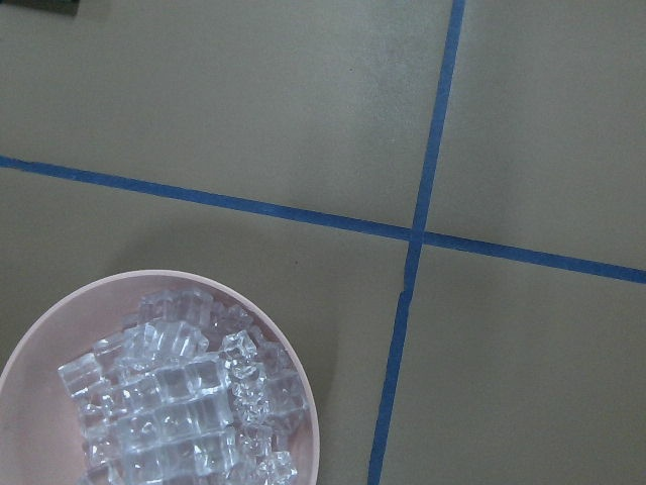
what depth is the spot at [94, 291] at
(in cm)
28.9
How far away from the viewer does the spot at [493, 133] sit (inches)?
14.6
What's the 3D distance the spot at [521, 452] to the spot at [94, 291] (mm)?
322
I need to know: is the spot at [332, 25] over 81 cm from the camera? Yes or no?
No
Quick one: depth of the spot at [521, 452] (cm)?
34.8
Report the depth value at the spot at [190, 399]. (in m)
0.311
